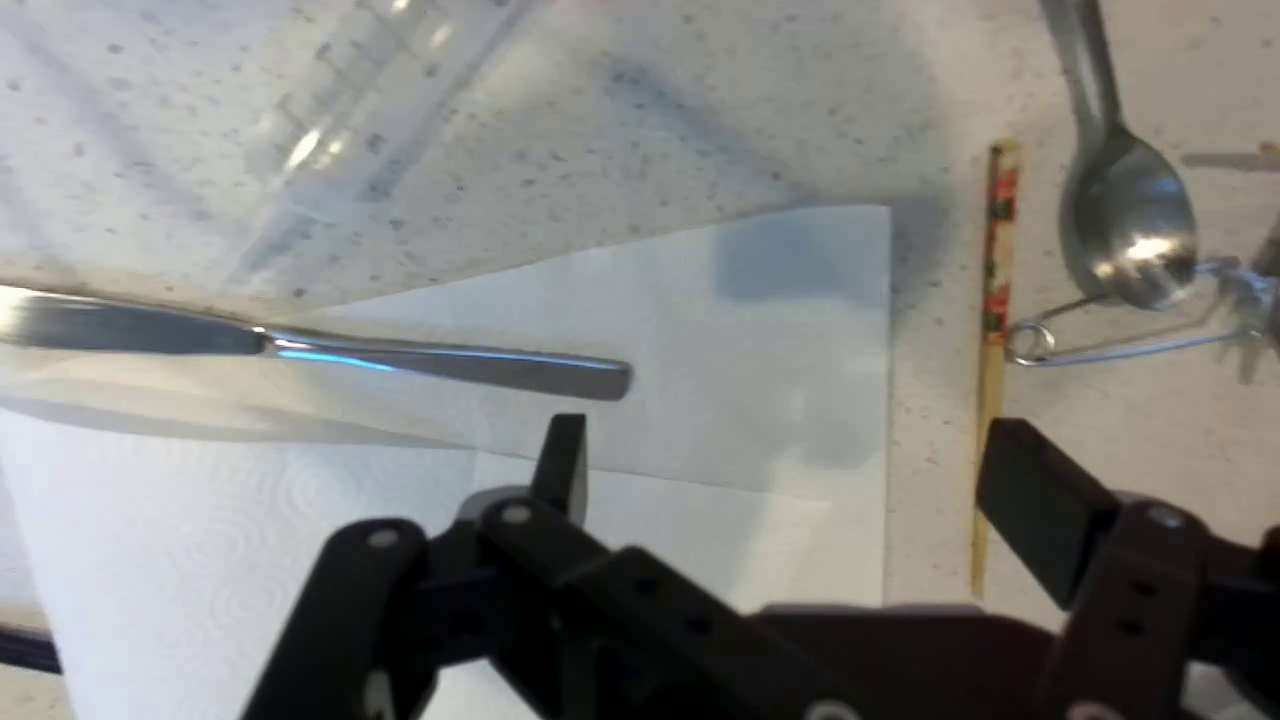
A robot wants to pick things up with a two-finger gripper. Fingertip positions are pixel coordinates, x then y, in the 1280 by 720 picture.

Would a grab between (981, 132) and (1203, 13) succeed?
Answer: No

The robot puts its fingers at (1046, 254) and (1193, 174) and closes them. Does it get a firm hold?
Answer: Yes

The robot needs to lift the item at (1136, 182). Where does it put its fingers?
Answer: [[1048, 252], [1191, 184]]

